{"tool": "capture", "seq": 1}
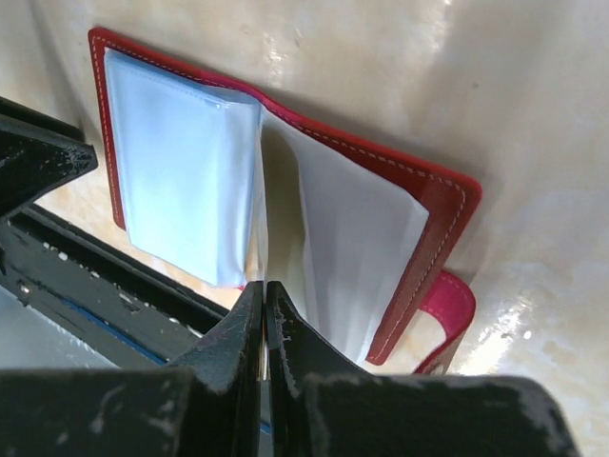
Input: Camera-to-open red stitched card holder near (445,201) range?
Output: Around 12.7cm
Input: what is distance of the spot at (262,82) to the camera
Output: Around 13.8cm
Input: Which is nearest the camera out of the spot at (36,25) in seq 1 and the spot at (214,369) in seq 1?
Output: The spot at (214,369) in seq 1
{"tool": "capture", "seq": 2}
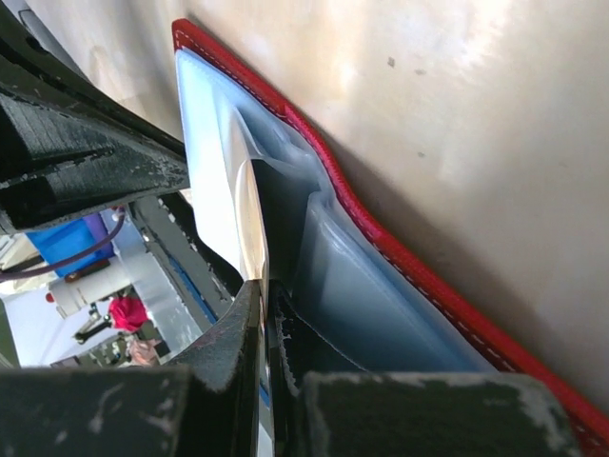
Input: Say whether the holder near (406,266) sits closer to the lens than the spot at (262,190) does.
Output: Yes
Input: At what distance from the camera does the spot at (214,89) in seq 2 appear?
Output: Around 11.9cm
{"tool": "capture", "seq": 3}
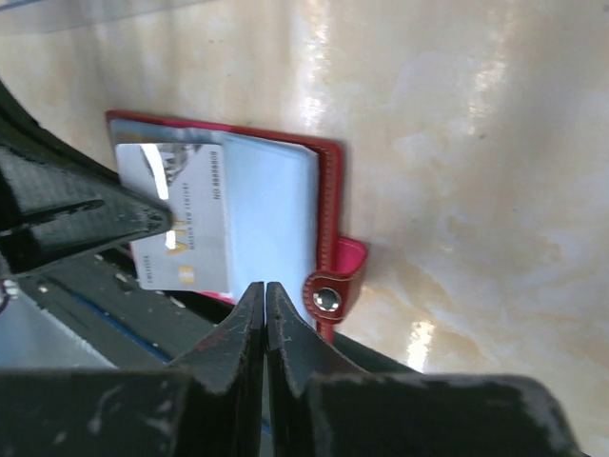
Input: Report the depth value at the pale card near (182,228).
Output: Around 21.5cm
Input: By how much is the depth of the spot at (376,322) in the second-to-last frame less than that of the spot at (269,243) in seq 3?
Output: 10.5cm
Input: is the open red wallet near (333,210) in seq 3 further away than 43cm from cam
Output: No
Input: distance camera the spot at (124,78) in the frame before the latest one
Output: Around 23.2cm
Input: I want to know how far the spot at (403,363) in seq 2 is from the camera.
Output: Around 8.8cm
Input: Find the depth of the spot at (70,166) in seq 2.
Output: Around 16.2cm
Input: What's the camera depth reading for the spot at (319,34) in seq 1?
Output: Around 12.1cm
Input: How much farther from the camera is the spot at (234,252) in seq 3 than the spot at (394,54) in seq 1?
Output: 9.8cm
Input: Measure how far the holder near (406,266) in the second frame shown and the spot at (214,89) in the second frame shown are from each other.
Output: Around 7.6cm
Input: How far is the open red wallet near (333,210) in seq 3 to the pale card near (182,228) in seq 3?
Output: Around 8.7cm
